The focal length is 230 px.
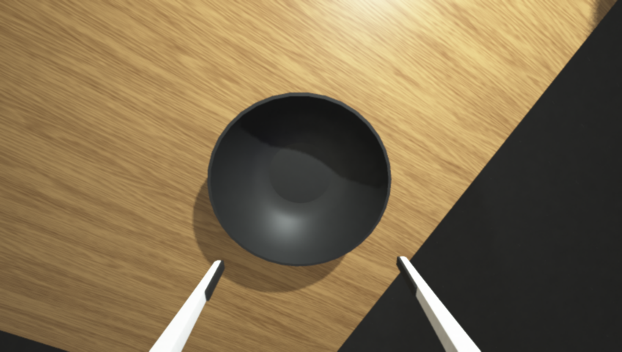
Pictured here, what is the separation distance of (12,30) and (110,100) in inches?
3.92

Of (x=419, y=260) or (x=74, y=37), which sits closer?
(x=74, y=37)

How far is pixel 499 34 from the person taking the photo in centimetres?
24.8

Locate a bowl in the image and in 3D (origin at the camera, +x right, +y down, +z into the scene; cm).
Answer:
(299, 179), at (-1.4, 0.4, 27.9)

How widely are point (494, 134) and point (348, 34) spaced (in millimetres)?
210

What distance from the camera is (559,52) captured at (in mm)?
256

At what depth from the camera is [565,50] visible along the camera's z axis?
25.6cm

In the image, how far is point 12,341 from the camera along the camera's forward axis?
1.263 meters

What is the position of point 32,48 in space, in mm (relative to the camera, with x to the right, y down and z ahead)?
(-277, -126, 230)

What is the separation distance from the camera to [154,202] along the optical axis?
28.3 centimetres

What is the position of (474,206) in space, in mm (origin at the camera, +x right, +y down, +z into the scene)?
(827, 153, 1167)

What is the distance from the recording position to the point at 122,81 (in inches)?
9.55

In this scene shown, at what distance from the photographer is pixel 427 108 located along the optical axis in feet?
0.874

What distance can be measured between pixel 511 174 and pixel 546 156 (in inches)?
6.97

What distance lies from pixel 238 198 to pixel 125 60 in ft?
0.593

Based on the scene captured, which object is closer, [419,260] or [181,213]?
[181,213]

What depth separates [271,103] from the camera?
0.209m

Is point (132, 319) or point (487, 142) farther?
point (132, 319)
